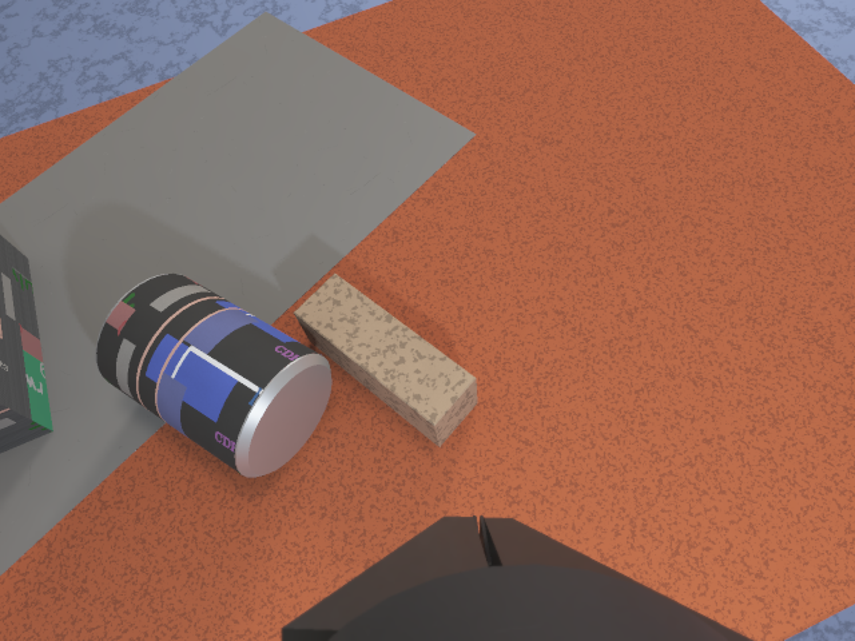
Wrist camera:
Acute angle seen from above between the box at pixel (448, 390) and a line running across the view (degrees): 41
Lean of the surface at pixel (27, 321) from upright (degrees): 0
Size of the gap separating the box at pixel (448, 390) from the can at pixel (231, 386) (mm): 9
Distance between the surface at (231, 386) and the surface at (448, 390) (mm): 109
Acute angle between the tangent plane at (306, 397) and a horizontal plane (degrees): 90
